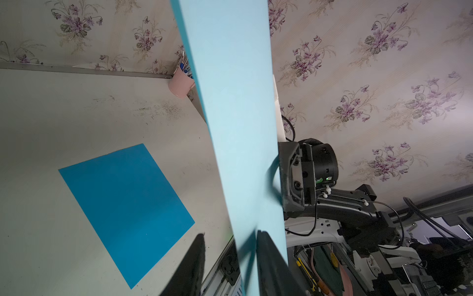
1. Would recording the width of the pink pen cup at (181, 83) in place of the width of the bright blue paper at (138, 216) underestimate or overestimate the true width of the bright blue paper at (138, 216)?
Underestimate
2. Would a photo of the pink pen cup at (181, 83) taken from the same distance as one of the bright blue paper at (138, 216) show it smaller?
Yes
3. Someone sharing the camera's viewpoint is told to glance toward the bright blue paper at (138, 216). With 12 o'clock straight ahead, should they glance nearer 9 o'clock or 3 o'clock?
9 o'clock
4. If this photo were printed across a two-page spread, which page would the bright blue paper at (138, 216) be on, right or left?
Left
